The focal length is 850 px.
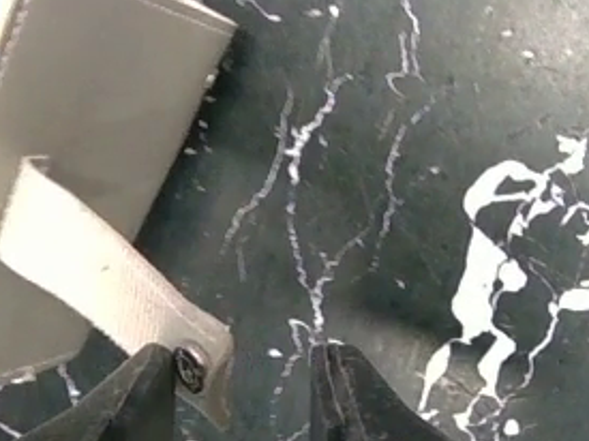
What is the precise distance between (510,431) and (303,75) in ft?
0.383

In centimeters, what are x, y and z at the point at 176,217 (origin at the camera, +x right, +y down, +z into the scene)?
(-3.6, -0.1, 25.9)

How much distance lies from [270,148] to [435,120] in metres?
0.048

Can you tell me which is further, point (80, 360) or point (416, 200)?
point (80, 360)

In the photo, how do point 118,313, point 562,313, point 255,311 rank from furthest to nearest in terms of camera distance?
point 255,311
point 562,313
point 118,313

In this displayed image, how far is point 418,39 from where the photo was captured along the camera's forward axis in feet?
0.764

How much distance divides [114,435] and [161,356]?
4.0cm

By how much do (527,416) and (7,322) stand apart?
0.469 ft

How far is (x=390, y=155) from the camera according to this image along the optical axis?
9.37 inches

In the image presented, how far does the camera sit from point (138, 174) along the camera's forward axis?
0.779 feet

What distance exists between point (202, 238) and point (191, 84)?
0.048 meters

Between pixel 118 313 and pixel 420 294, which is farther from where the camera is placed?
pixel 420 294

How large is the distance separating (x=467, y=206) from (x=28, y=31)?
12.3cm

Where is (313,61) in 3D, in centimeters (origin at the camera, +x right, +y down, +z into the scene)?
(0.5, -4.5, 24.2)

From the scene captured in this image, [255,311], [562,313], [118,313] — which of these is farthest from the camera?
[255,311]

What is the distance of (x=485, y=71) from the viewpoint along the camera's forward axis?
229 millimetres

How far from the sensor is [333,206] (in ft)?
0.802

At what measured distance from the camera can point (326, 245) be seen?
0.246 metres

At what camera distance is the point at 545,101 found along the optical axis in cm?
22.5

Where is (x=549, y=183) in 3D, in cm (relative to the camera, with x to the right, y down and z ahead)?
(6.8, -1.0, 22.7)

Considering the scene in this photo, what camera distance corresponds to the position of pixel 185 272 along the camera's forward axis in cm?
26.0

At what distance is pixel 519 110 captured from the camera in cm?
22.7
